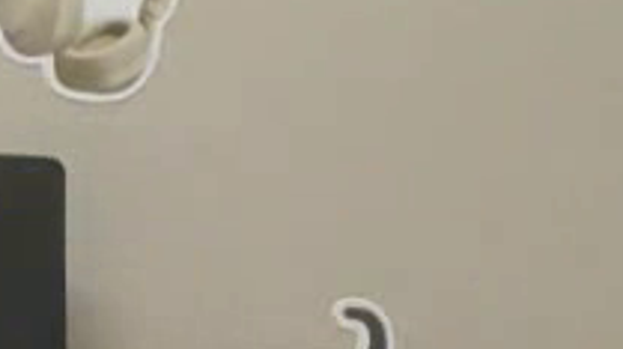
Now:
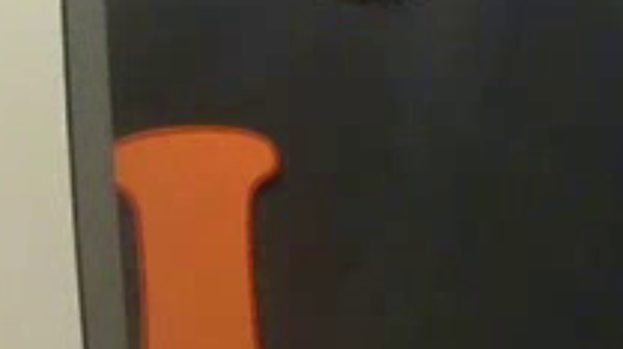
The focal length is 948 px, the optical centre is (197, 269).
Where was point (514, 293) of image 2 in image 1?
out of view
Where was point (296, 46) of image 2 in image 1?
out of view
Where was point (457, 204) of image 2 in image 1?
out of view
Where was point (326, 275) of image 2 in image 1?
out of view
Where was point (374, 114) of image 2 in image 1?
out of view
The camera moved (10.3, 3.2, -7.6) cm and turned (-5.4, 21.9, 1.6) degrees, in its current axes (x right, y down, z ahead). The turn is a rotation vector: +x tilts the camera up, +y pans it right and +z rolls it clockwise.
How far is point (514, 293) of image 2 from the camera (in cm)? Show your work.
Same point in image 1: out of view, so can't triangulate
Depth by eye ≈ 85.3 cm
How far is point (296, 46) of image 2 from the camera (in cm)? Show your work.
Same point in image 1: out of view, so can't triangulate
Depth by eye ≈ 84.1 cm
